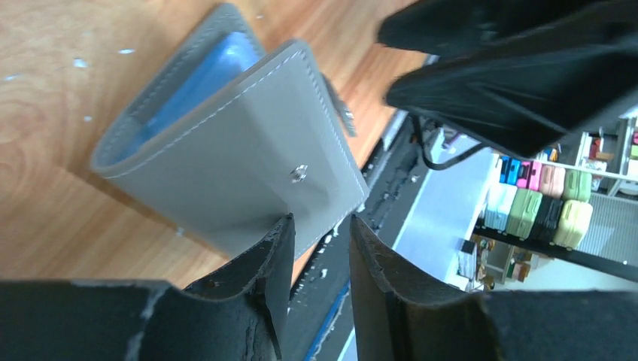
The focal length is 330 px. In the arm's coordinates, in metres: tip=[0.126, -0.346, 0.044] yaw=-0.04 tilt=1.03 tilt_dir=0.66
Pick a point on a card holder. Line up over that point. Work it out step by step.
Card holder: at (235, 159)
Where the gripper would land: (313, 219)
Offset right in the image ≈ -0.040 m
Offset up in the image ≈ 0.034 m
Image right, in the arm's axes = (cos(yaw), sin(yaw)) = (cos(-0.04), sin(-0.04)) = (0.999, -0.040)
Image up, in the arm's axes = (-sin(yaw), cos(yaw)) = (0.040, 0.999)
Move = offset right × image right + offset up × image up = -0.040 × (0.999, -0.040) + 0.034 × (0.040, 0.999) = (-0.039, 0.036) m
Target = tip + move = (0.126, -0.346) + (-0.039, 0.036) = (0.087, -0.310) m
Distance to move = √((-0.039)² + 0.036²) = 0.053 m
Lined up before the move (within 0.02 m)? 0.053 ≥ 0.02, so no
